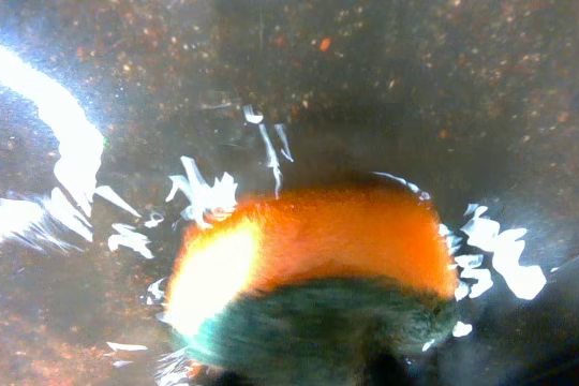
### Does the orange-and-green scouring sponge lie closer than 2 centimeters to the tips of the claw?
nope

